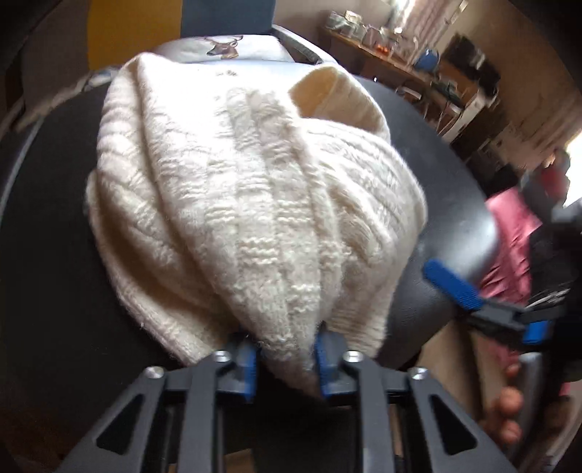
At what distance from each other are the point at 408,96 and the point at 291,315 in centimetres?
127.6

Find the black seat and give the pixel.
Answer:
[55,254]

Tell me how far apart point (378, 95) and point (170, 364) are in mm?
648

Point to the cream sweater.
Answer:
(251, 189)

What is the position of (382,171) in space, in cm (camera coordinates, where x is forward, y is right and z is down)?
(10.8, 5.3, -4.5)

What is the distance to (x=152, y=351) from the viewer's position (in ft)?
0.45

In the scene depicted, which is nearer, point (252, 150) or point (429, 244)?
point (252, 150)

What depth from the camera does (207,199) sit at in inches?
3.47

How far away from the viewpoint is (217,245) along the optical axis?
0.09 m

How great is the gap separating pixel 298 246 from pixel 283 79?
410mm

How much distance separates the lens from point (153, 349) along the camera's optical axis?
0.14 m

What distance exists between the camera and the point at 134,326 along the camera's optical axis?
0.456 ft

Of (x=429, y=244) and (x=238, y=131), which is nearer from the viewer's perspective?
(x=238, y=131)

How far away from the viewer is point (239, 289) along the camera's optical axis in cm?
8.8

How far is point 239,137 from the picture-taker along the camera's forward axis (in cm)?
9.7

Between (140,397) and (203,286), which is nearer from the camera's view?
(140,397)

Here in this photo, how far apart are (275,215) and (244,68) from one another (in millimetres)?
426

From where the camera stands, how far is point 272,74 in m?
0.33

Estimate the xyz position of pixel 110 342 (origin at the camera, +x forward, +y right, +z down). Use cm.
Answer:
(12.8, -14.0, 7.1)
